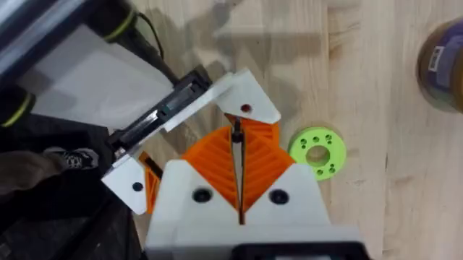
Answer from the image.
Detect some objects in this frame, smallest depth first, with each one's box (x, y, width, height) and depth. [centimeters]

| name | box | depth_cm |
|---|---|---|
| jar with purple label | [417, 18, 46, 95] | 33.1 |
| green plastic disc | [289, 127, 58, 54] | 42.5 |

